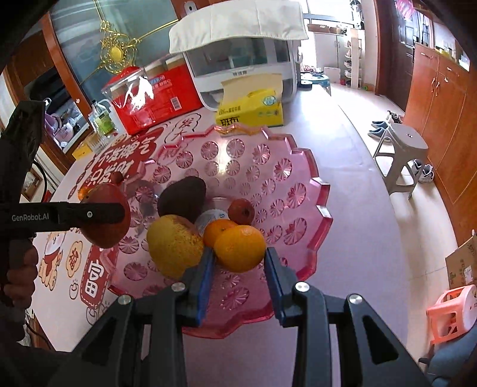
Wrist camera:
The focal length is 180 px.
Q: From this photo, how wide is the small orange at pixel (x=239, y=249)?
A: Something like 3.2 centimeters.
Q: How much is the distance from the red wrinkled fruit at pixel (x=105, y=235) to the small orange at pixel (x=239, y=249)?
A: I get 13.2 centimeters.
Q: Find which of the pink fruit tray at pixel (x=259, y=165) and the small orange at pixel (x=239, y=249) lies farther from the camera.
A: That's the pink fruit tray.
